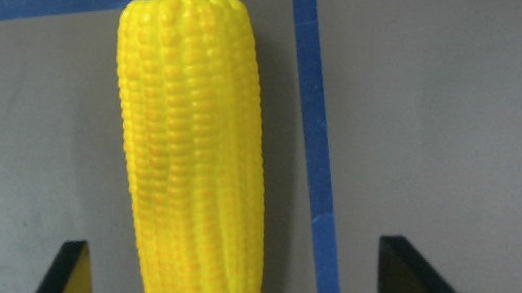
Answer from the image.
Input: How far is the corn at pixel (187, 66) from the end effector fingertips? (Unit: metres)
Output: roughly 0.063 m
